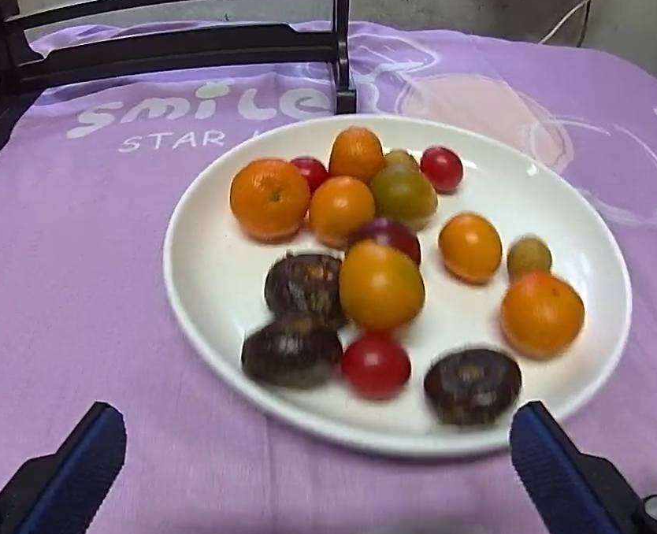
**Question:** Distance from camera to the white plate at (x=206, y=261) minus distance to the dark fruit at (x=473, y=387): what is it?
**Answer:** 7.1 centimeters.

**Question:** Is the point at (x=91, y=90) more than 30 centimeters from where the picture was taken? Write 1 for yes and 0 for no.
**Answer:** 1

**Question:** what depth is the point at (x=313, y=298) at
**Answer:** 21.9 centimeters.

**Question:** How far back from the lens is the point at (x=598, y=516)?
**Answer:** 6.9 centimeters.

**Question:** From the camera's viewpoint, is the point at (x=296, y=12) closer in than the point at (x=165, y=331)? Write 1 for yes and 0 for no.
**Answer:** 0

**Question:** Please report the distance between the lens and the point at (x=596, y=335).
**Answer:** 21.8 centimeters.

